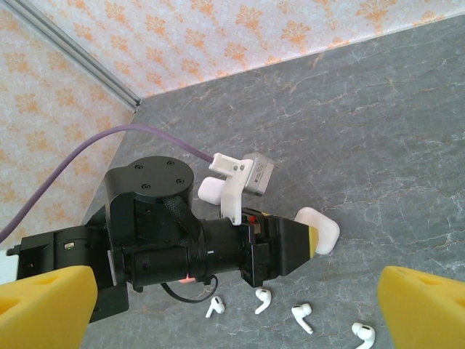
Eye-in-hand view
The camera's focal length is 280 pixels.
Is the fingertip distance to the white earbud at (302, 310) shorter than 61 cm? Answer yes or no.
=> Yes.
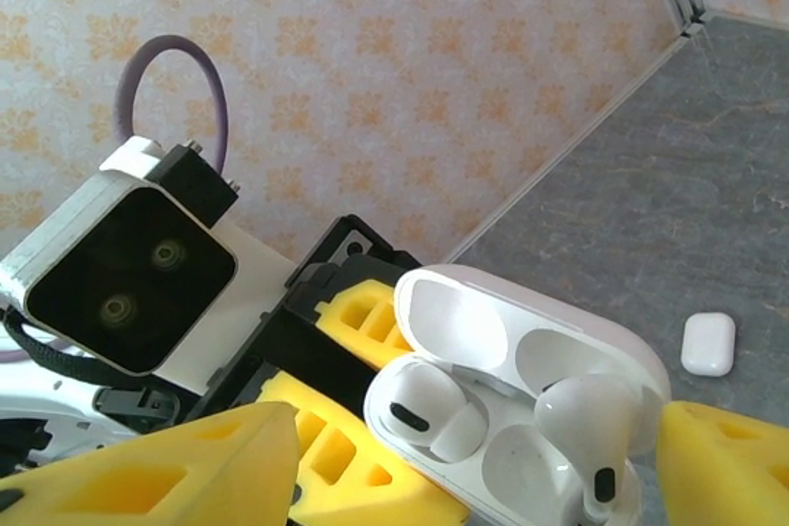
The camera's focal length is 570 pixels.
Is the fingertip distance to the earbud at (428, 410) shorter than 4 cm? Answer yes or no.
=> Yes.
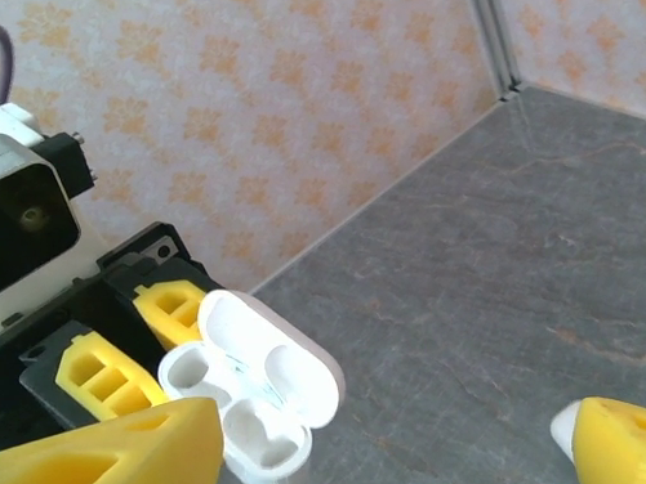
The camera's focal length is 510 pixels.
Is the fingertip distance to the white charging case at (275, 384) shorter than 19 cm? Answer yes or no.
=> Yes.
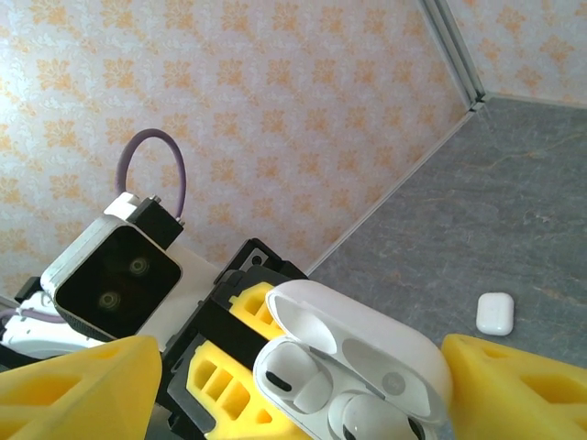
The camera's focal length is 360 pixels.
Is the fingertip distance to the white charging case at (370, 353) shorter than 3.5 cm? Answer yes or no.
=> Yes.
